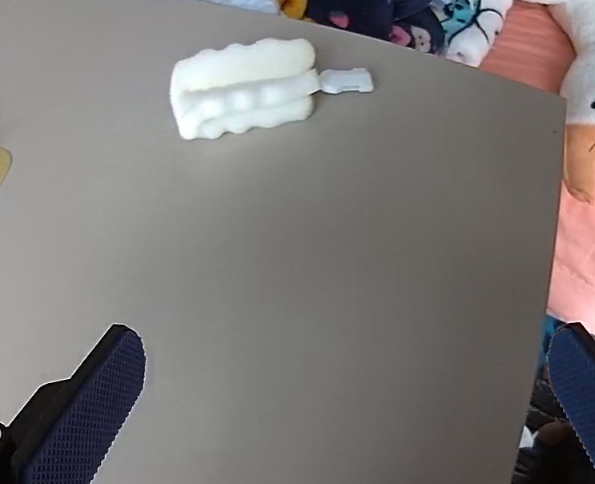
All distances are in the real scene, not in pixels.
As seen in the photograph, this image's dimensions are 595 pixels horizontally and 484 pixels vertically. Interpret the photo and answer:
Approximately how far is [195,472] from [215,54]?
21.2cm

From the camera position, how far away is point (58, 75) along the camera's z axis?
1.028 feet

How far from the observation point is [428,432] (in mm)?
187

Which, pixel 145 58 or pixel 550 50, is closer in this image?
pixel 145 58

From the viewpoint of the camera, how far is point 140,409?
19.4cm

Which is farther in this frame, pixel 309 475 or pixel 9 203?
pixel 9 203

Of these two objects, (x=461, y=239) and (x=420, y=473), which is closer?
(x=420, y=473)

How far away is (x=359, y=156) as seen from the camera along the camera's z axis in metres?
0.266

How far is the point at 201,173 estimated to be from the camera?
0.261 meters

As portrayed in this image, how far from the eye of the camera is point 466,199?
25.0 cm

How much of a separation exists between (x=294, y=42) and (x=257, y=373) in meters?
0.180

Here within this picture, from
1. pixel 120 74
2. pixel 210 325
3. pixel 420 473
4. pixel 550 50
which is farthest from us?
pixel 550 50

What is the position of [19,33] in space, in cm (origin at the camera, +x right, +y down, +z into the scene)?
(-24.5, -17.1, 35.1)

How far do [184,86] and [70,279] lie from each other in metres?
0.121

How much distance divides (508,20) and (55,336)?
2.972 ft

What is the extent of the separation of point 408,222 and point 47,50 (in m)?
0.303

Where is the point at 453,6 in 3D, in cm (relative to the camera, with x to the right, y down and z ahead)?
(23.6, -36.3, 67.4)

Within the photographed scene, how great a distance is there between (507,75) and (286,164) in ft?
1.979

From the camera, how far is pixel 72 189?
0.845 ft

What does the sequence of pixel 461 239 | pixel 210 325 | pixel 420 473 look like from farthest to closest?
1. pixel 461 239
2. pixel 210 325
3. pixel 420 473

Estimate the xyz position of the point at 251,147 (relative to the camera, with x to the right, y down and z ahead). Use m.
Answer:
(-0.026, -0.052, 0.271)

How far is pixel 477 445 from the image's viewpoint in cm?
18.3

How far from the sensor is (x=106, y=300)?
22.2 cm
